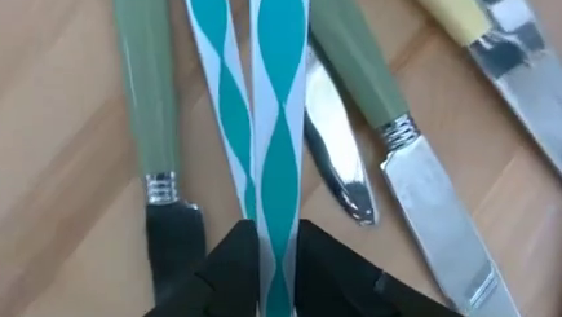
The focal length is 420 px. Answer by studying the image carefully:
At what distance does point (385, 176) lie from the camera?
0.450ft

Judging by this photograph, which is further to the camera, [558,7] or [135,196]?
[558,7]

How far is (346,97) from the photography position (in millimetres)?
138

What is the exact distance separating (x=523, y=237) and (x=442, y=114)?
0.162ft

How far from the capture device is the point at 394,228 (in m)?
0.141

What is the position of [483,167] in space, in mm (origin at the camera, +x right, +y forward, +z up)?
(67, 148, -3)

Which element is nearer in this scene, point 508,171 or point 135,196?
point 135,196

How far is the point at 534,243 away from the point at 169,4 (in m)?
0.143

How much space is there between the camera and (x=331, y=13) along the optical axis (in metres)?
0.131

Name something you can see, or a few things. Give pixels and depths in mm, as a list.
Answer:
- handle [274,207]: 89 mm

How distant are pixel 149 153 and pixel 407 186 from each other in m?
0.081

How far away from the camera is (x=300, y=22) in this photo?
84mm

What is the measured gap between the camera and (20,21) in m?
0.123

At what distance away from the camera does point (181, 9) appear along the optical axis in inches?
5.17

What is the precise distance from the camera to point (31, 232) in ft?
0.393

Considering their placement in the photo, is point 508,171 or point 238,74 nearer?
point 238,74

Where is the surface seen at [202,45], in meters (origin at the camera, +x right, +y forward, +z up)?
(-0.024, 0.125, 0.034)
